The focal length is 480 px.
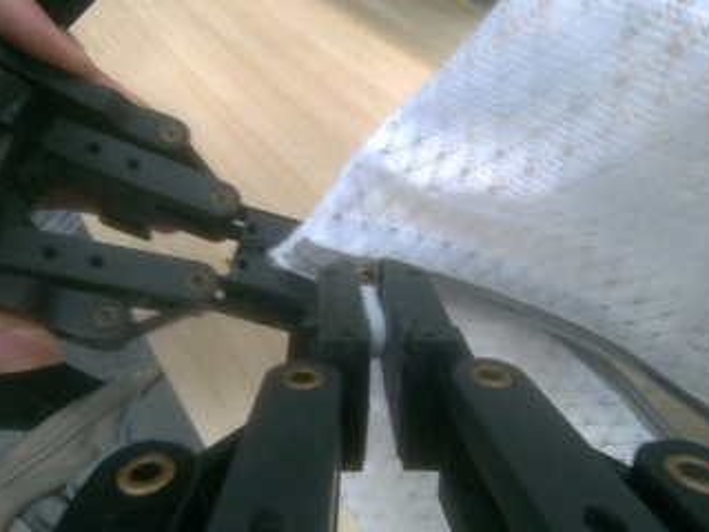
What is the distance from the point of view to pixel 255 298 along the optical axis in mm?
123

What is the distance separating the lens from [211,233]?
0.13 meters

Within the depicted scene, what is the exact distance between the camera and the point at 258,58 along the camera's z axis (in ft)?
0.86

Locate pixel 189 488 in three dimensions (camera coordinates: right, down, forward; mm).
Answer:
(-19, 25, 53)

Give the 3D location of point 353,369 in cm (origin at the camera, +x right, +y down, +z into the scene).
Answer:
(0.0, 1.7, 7.8)

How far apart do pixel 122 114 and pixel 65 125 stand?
1.4 centimetres

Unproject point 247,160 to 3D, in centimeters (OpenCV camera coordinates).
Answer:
(-5.5, -5.3, 24.1)

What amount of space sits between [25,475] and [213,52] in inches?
11.57

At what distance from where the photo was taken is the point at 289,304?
124 millimetres

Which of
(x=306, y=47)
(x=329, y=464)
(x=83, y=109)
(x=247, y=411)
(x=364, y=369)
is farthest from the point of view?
(x=306, y=47)

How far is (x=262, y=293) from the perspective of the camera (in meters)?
0.12

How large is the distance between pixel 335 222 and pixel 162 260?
0.04m

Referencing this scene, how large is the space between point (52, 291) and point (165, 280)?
0.95 inches

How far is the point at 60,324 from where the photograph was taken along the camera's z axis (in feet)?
0.33

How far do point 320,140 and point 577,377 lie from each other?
152 mm

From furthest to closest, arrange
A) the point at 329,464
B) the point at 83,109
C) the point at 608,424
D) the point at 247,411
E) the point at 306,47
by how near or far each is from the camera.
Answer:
the point at 306,47
the point at 247,411
the point at 608,424
the point at 83,109
the point at 329,464

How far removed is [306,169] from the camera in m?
0.23

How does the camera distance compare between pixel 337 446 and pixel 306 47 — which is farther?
pixel 306 47

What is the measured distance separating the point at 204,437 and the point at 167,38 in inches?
9.49

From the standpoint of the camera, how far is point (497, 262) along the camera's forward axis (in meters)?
0.12

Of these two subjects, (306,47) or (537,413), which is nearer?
(537,413)

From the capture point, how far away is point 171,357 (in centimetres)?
22.0

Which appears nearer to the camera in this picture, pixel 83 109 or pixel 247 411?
pixel 83 109
